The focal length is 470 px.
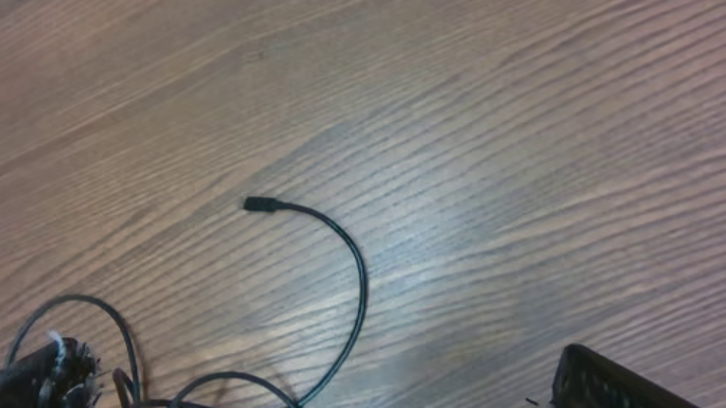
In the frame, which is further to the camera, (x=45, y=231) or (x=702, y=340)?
(x=45, y=231)

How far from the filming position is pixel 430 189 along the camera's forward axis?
1.125 ft

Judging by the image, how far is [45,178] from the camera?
38.0 cm

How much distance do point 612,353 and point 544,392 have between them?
50mm

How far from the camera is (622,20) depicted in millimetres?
353

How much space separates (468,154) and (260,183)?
0.157 metres

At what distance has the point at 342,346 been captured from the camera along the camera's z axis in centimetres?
32.7

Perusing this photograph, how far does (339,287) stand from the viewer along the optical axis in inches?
13.22

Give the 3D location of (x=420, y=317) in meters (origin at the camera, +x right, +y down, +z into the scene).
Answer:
(0.039, 0.078, 0.326)

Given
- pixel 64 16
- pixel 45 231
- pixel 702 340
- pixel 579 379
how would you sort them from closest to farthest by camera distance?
pixel 579 379, pixel 702 340, pixel 45 231, pixel 64 16

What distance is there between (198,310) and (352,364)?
0.397 ft

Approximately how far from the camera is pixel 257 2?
1.285ft

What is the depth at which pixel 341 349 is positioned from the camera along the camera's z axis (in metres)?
0.327

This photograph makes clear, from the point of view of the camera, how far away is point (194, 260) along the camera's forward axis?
1.152 feet

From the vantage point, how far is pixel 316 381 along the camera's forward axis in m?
0.324

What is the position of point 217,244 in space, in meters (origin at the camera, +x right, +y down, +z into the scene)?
(-0.112, 0.031, 0.352)

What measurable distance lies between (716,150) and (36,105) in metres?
0.535

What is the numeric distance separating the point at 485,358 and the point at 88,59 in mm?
409

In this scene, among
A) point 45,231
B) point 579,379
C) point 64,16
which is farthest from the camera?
point 64,16

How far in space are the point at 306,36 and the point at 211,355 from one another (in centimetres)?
26.0

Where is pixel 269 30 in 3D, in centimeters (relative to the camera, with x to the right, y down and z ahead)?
(-7.9, -14.5, 38.4)

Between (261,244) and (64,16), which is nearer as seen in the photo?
(261,244)

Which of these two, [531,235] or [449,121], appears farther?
[449,121]
